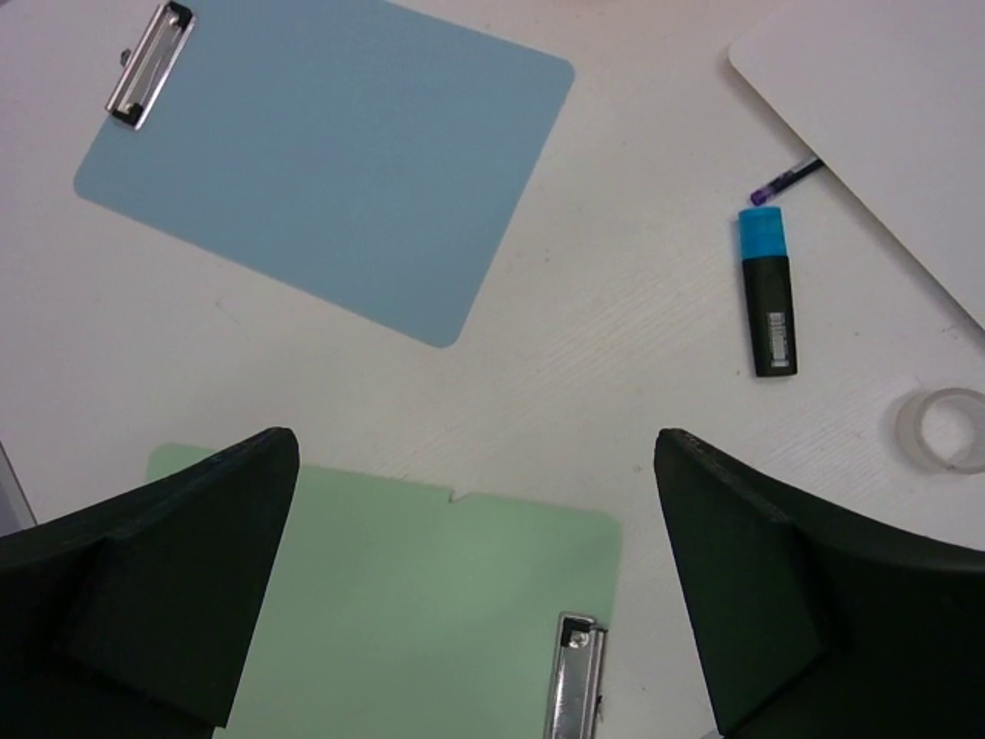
Tell me, which is closer to the gripper's fingertips: the blue clipboard seen at (347,147) or the green clipboard seen at (408,622)?
The green clipboard
Which sideways move, left or right, lines the gripper up with the blue-capped marker seen at (761,224)?
Right
Is the gripper's fingertip position short of the blue-capped marker seen at (761,224) after moving 29 cm forward?
Nope
in the picture, is the green clipboard seen at (408,622) down or up relative to the blue-capped marker seen at (761,224)?
Down
